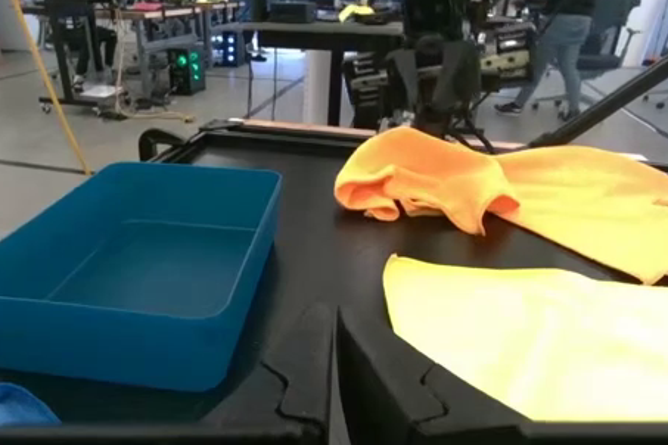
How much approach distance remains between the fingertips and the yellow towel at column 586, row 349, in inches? about 8.5 in
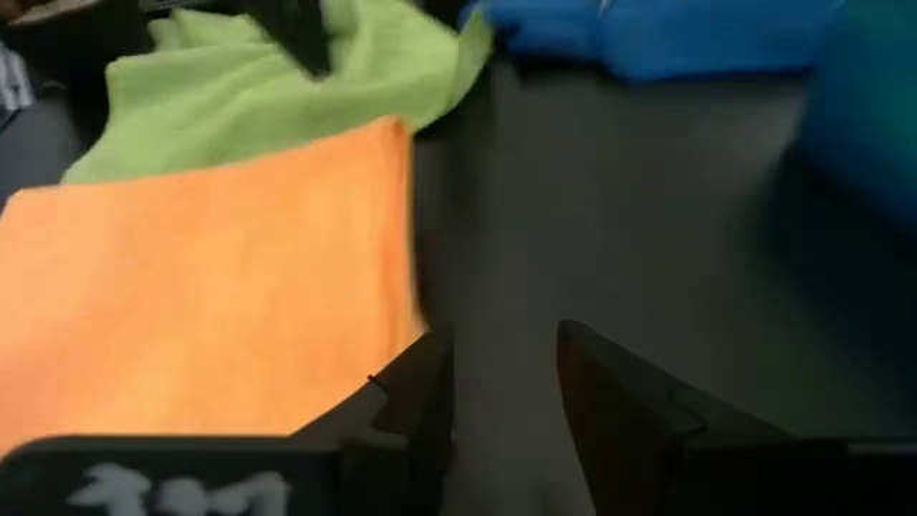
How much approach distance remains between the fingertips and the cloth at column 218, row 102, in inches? about 9.1 in
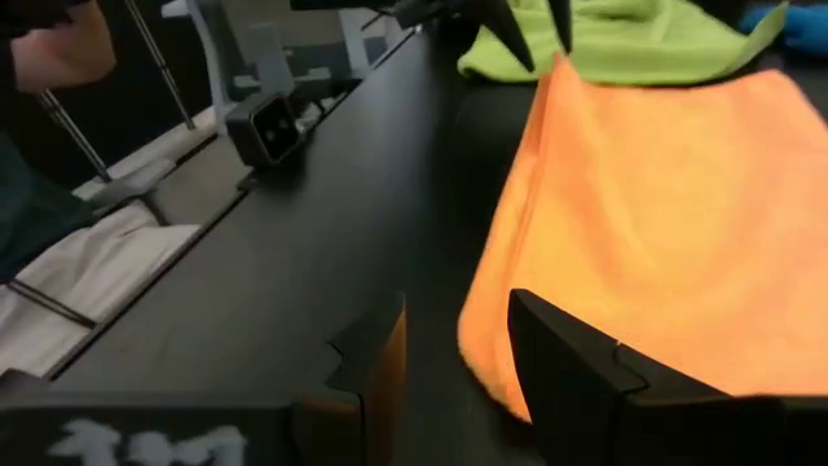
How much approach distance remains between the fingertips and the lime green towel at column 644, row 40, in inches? about 12.9 in
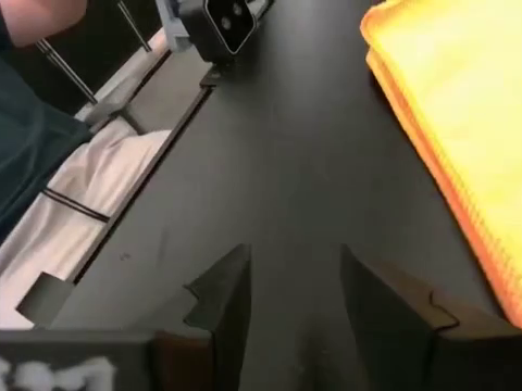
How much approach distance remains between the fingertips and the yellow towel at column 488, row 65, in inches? about 3.3 in
